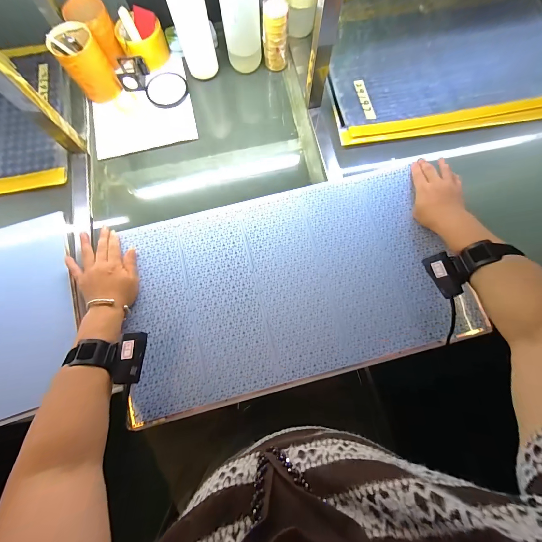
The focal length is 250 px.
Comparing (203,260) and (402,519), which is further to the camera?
(203,260)

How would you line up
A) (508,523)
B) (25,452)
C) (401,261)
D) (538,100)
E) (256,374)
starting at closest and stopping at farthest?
(508,523) → (25,452) → (256,374) → (401,261) → (538,100)

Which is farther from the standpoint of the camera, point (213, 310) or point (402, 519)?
point (213, 310)

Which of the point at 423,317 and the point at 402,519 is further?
the point at 423,317

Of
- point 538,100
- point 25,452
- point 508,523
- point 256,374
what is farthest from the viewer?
point 538,100

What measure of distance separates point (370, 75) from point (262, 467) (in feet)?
2.453

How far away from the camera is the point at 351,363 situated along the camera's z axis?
16.47 inches

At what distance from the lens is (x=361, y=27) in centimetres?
59.2

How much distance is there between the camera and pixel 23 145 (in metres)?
0.520

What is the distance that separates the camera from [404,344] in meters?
0.424

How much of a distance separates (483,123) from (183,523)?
81.2 cm

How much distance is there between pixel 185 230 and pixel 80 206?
21.8cm

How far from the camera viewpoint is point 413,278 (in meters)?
0.451

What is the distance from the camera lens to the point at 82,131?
52.5cm

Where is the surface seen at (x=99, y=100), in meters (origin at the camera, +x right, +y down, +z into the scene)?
(-0.375, -0.373, 0.544)

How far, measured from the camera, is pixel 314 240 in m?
0.469

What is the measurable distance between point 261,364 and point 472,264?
1.152 feet

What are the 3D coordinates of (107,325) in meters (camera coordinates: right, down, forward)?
(-0.253, 0.085, 0.386)

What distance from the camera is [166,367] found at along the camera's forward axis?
1.381 feet

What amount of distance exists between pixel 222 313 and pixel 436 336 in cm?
37.3

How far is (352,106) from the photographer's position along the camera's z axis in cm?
53.6

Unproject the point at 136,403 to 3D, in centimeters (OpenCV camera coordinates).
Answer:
(-22.0, 21.6, 40.8)

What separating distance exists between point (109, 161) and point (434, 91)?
71.6cm
